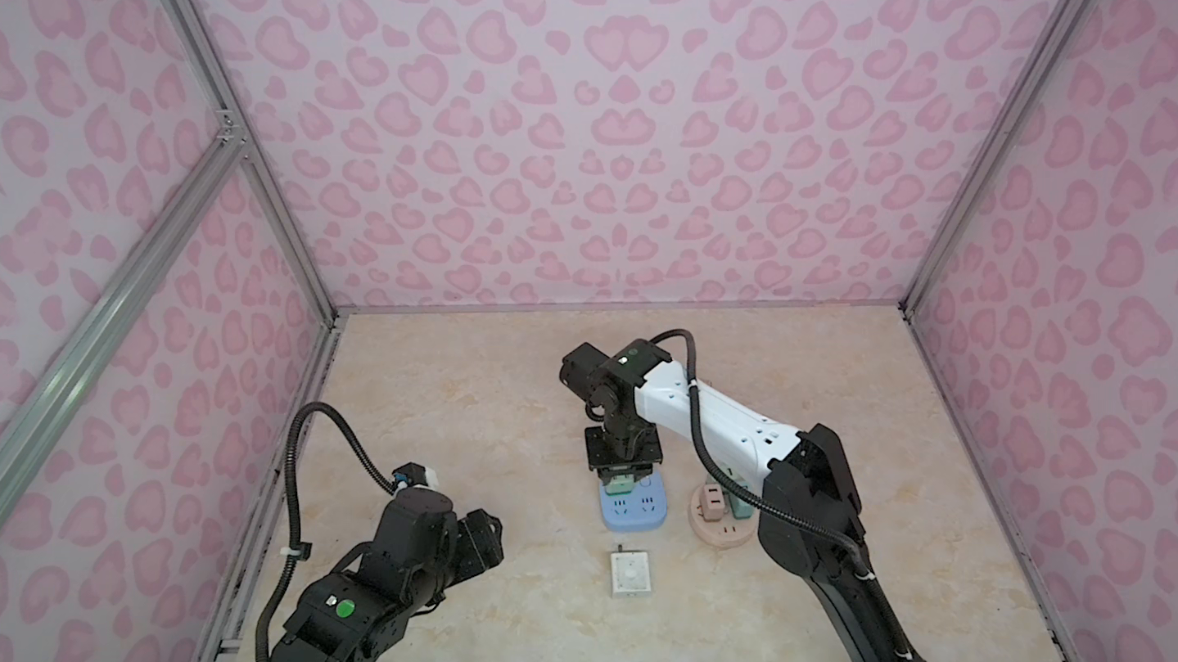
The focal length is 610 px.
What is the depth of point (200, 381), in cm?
89.5
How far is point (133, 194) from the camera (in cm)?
76.9
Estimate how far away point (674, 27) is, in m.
0.873
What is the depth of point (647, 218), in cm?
111.1
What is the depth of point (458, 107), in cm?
95.4
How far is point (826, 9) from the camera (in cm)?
85.6
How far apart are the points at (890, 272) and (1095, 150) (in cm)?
41.0
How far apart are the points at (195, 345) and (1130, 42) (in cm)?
130.8
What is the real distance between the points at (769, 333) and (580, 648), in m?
0.680
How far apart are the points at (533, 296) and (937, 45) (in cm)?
78.9
